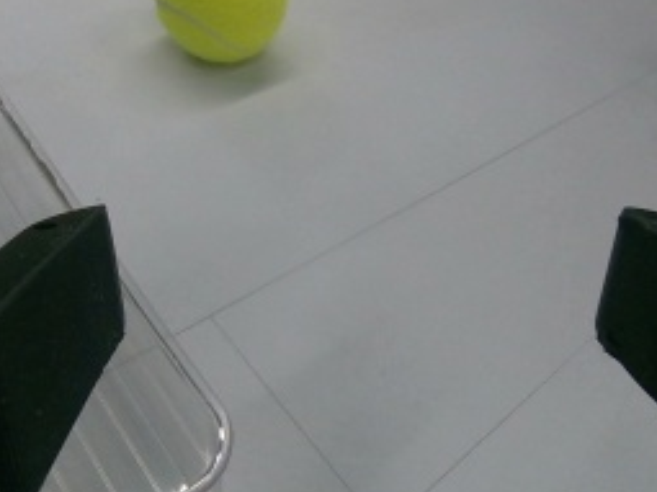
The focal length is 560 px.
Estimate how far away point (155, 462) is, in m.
0.163
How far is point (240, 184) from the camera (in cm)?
24.0
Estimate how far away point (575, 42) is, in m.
0.367
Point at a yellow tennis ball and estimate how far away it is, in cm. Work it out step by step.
Position in the image: (220, 9)
Edge pixels: (161, 18), (282, 18)
Size in the image = 282 − 161 = 121 px
Physical size ≈ 5.8 cm
Distance from the camera = focal length × physical size ÷ size in the image = 560 × 5.8 ÷ 121 = 26.8 cm
